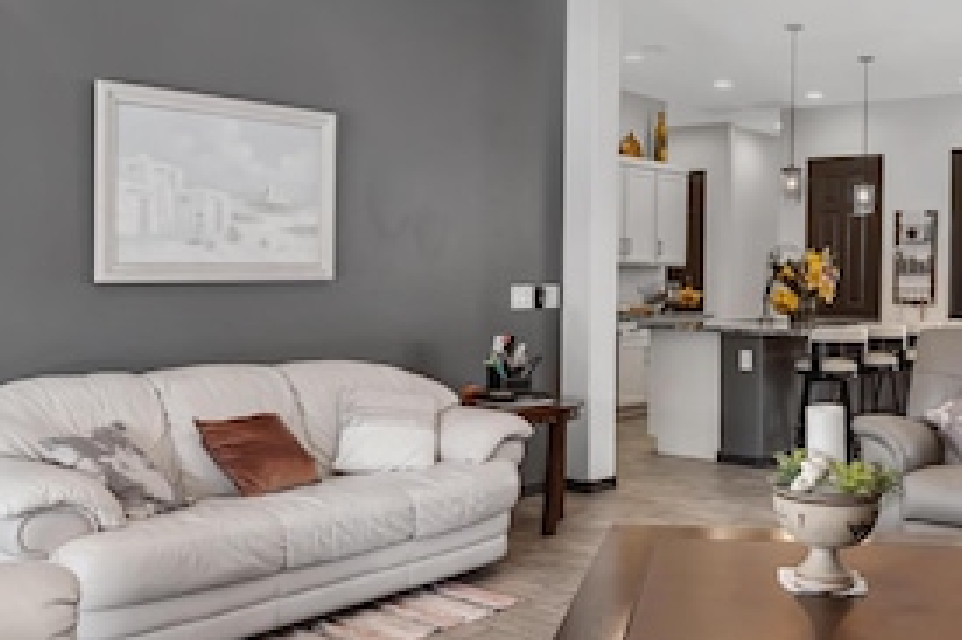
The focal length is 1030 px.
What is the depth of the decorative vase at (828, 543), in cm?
206.8
